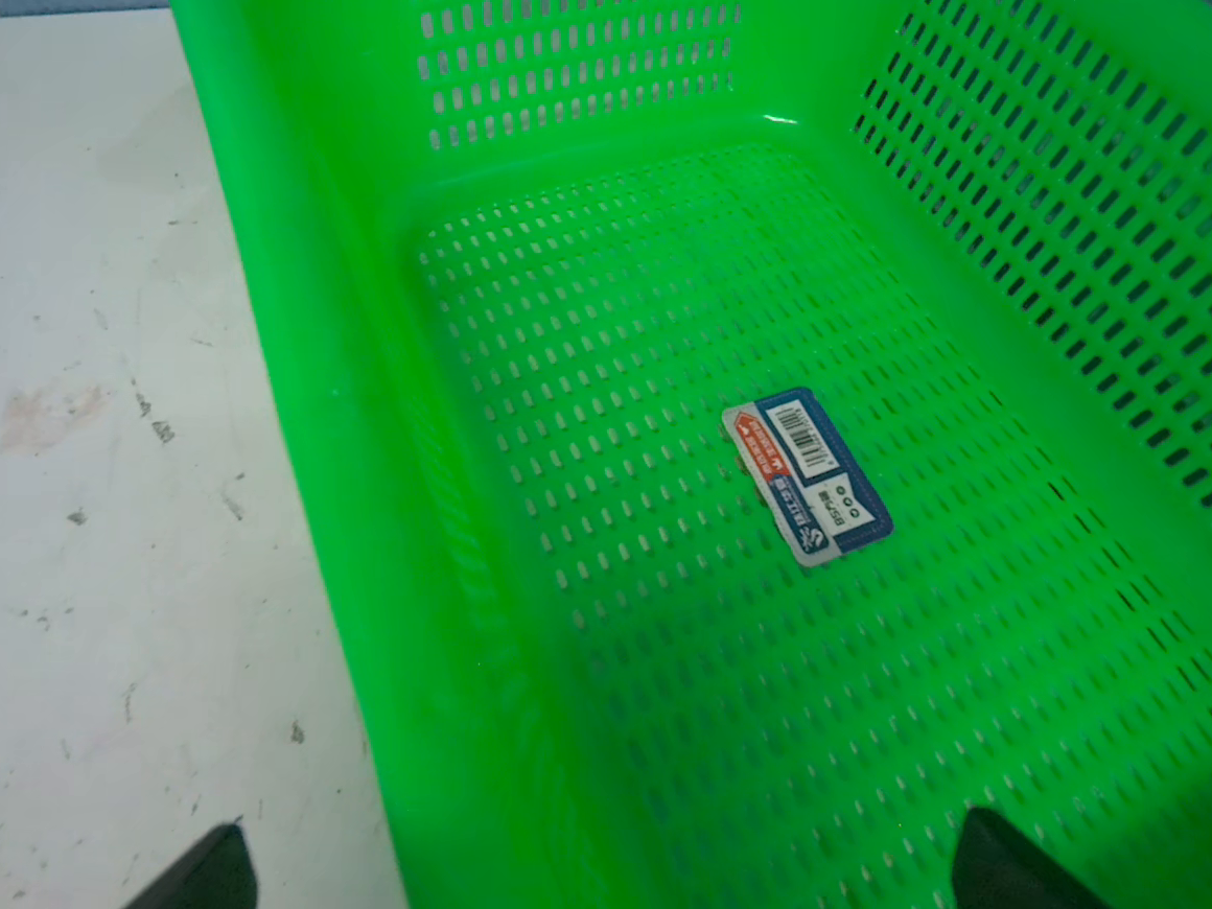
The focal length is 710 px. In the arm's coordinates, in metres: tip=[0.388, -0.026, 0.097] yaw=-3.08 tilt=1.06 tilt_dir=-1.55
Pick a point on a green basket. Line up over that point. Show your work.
Green basket: at (280, 312)
Going straight down, the gripper lands at: (559, 883)
Offset right in the image ≈ -0.050 m
Offset up in the image ≈ 0.070 m
Image right, in the arm's axes = (cos(yaw), sin(yaw)) = (cos(-3.08), sin(-3.08)) = (-0.998, -0.062)
Image up, in the arm's axes = (-sin(yaw), cos(yaw)) = (0.062, -0.998)
Move = offset right * image right + offset up * image up = -0.050 * (-0.998, -0.062) + 0.070 * (0.062, -0.998) = (0.054, -0.067) m
New position = tip + move = (0.388, -0.026) + (0.054, -0.067) = (0.442, -0.093) m
Distance to move = sqrt(0.054^2 + (-0.067)^2) = 0.086 m
Lined up to begin with (within 0.02 m)? 0.086 >= 0.02, so no
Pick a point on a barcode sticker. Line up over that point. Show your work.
Barcode sticker: at (808, 474)
Going straight down, the gripper lands at: (559, 883)
Offset right in the image ≈ 0.075 m
Offset up in the image ≈ 0.101 m
Image right, in the arm's axes = (cos(yaw), sin(yaw)) = (cos(-3.08), sin(-3.08)) = (-0.998, -0.062)
Image up, in the arm's axes = (-sin(yaw), cos(yaw)) = (0.062, -0.998)
Move = offset right * image right + offset up * image up = 0.075 * (-0.998, -0.062) + 0.101 * (0.062, -0.998) = (-0.069, -0.105) m
New position = tip + move = (0.388, -0.026) + (-0.069, -0.105) = (0.319, -0.131) m
Distance to move = sqrt((-0.069)^2 + (-0.105)^2) = 0.126 m
Lined up to begin with (within 0.02 m)? 0.126 >= 0.02, so no
